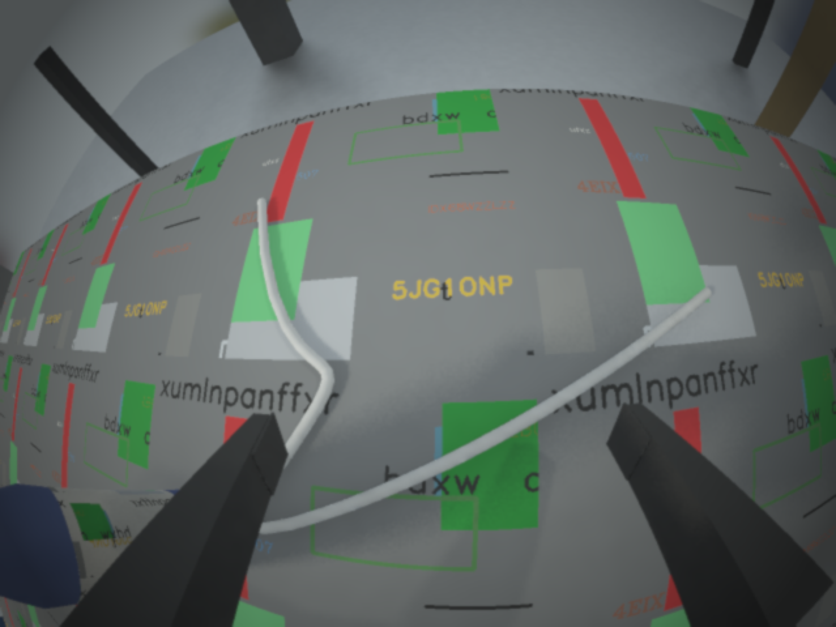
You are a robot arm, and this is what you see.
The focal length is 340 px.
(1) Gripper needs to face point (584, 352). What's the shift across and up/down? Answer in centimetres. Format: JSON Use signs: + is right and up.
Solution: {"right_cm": 5.4, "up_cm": 0.3}
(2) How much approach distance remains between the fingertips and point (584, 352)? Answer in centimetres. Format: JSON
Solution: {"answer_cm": 3.8}
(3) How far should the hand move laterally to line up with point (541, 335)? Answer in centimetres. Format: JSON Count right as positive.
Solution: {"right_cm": 3.8}
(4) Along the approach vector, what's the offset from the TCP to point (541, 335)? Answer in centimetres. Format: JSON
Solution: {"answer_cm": 4.6}
